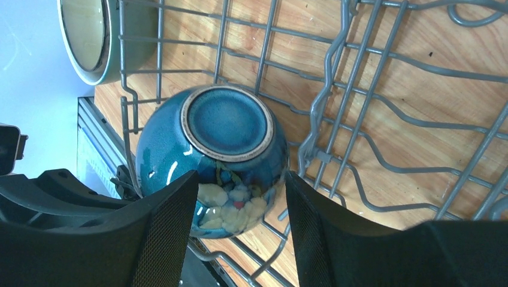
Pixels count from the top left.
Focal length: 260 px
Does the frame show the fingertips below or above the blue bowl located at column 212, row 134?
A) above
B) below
B) below
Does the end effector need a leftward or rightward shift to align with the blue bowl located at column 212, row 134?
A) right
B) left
B) left
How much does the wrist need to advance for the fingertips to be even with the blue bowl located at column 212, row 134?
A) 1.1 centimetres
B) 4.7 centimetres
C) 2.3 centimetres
C) 2.3 centimetres
